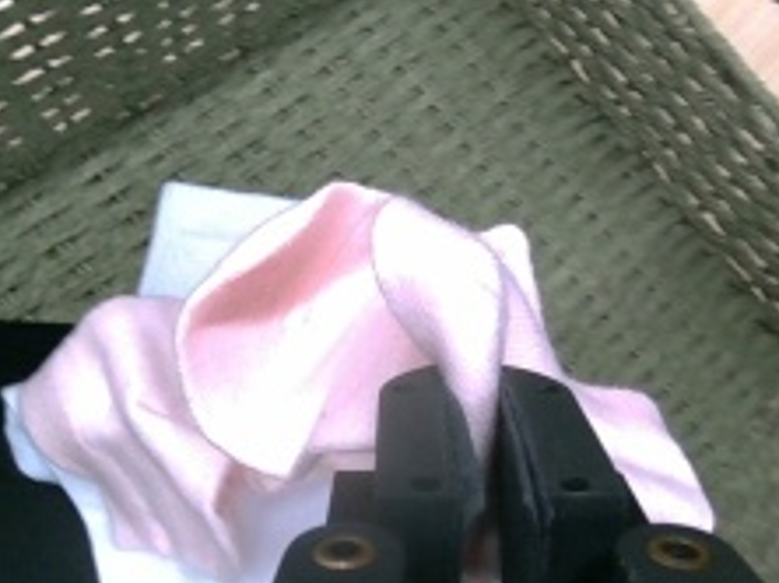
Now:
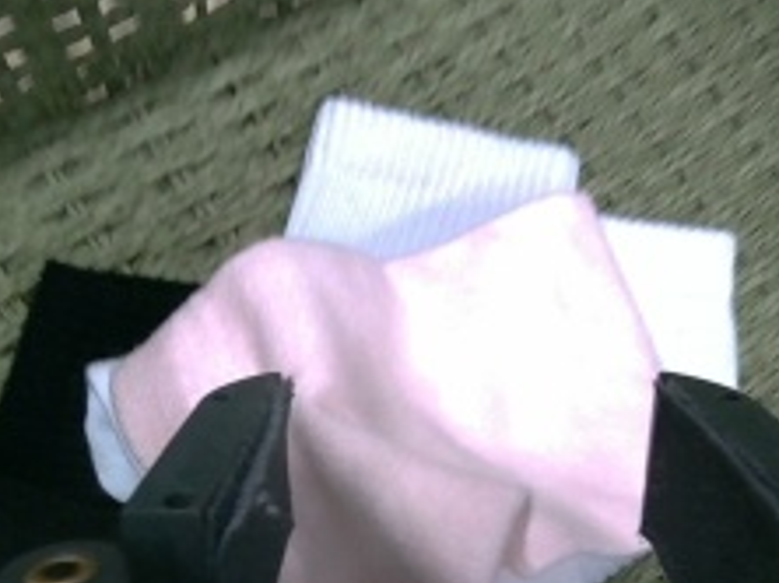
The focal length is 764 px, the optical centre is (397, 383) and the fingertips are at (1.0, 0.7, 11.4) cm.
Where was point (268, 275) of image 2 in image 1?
[111, 322]
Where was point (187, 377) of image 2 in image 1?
[65, 392]
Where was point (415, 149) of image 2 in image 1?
[231, 214]
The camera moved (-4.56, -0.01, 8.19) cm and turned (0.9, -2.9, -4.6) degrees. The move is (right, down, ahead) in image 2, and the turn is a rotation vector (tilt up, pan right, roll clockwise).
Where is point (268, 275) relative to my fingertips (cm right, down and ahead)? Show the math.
In image 1: (111, 322)
Lens distortion: small
With the camera's turn undone = (111, 322) rotated by (-0.9, 2.9, 4.6) degrees = (160, 314)
Disparity in x = 160 - 268 = -108 px
Pixels from centre = 160 - 397 = -237 px
Depth = (focal length · move right - pixels from centre · move ahead) / disparity = (764 · (-4.56) - (-237) · 8.19) / (-108) = (-3483.84 - (-1941.03)) / (-108) = -1542.81 / (-108) = 14.3 cm
Right of the camera = (x - centre x) · depth / focal length = (268 - 397) · 14.3 / 764 = -2.4 cm
Down from the camera = (y - centre y) · depth / focal length = (275 - 383) · 14.3 / 764 = -2.0 cm
From the fingertips = (right, down, depth) - fingertips = (-2.4, -2.0, 14.3) - (1.0, 0.7, 11.4) = (-3.4, -2.7, 2.9) cm
Would the fingertips close on that exact spot? no
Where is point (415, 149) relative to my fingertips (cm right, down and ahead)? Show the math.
In image 1: (231, 214)
Lens distortion: small
With the camera's turn undone = (231, 214) rotated by (-0.9, 2.9, 4.6) degrees = (285, 217)
Disparity in x = 285 - 415 = -130 px
Pixels from centre = 285 - 397 = -112 px
Depth = (focal length · move right - pixels from centre · move ahead) / disparity = (764 · (-4.56) - (-112) · 8.19) / (-130) = (-3483.84 - (-917.28)) / (-130) = -2566.56 / (-130) = 19.7 cm
Right of the camera = (x - centre x) · depth / focal length = (415 - 397) · 19.7 / 764 = 0.5 cm
Down from the camera = (y - centre y) · depth / focal length = (149 - 383) · 19.7 / 764 = -6.0 cm
From the fingertips = (right, down, depth) - fingertips = (0.5, -6.0, 19.7) - (1.0, 0.7, 11.4) = (-0.5, -6.7, 8.3) cm
Would the fingertips close on that exact spot? no
